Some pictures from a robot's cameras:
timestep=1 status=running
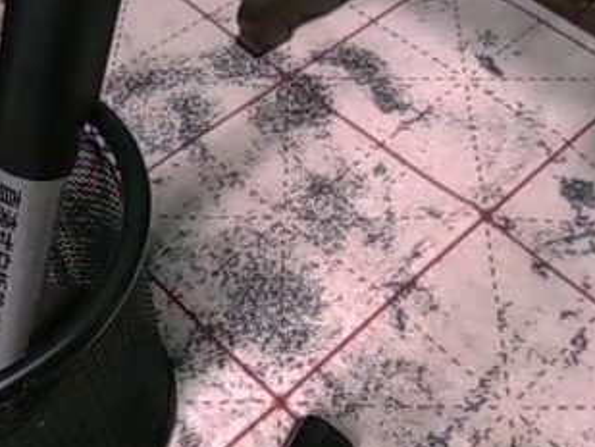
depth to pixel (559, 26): 33.4 cm
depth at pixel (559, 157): 29.0 cm
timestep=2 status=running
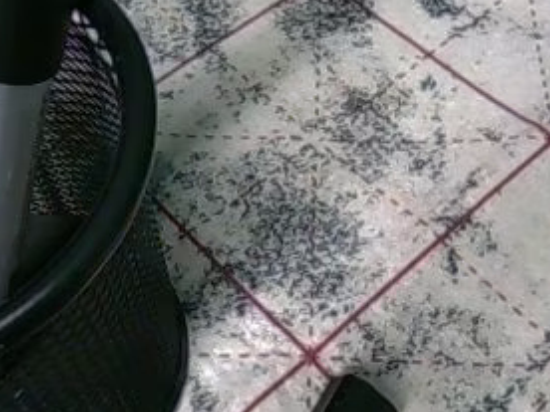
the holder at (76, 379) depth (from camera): 13.6 cm
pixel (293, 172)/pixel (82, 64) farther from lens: Pixel (293, 172)
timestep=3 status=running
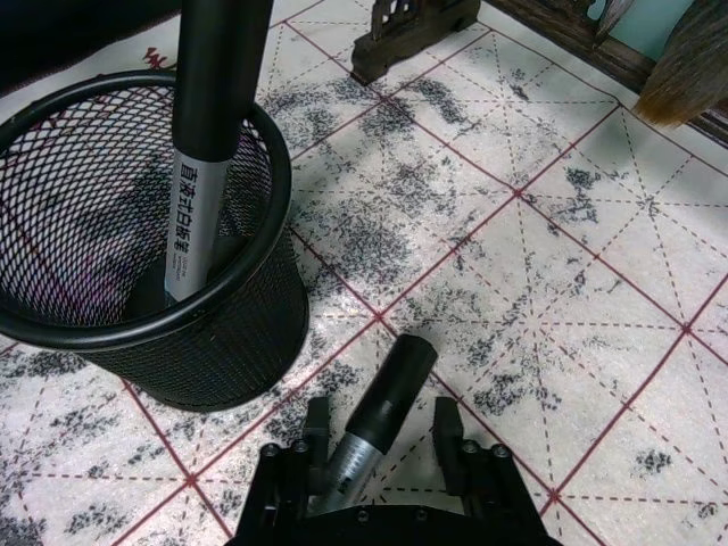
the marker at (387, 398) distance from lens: 16.9 cm
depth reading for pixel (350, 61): 28.2 cm
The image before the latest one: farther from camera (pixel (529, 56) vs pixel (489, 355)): Pixel (529, 56)
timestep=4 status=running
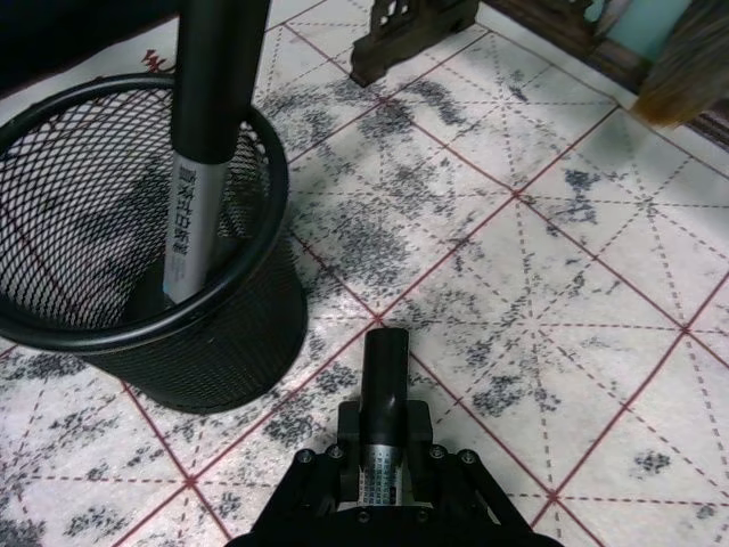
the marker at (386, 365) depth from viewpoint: 15.7 cm
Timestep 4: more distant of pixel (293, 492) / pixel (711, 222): Pixel (711, 222)
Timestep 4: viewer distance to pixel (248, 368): 16.0 cm
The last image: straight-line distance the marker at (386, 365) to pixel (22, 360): 16.0 cm
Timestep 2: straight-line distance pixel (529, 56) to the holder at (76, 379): 18.4 cm
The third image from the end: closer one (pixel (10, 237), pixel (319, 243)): Pixel (10, 237)
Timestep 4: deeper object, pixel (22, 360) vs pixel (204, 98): Pixel (22, 360)
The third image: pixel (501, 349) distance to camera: 19.8 cm
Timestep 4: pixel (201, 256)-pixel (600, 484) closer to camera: Pixel (201, 256)
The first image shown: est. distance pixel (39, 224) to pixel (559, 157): 20.0 cm
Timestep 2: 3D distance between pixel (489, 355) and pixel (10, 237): 12.2 cm
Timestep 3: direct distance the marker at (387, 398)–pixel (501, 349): 6.1 cm
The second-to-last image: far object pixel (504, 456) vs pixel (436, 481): Pixel (436, 481)
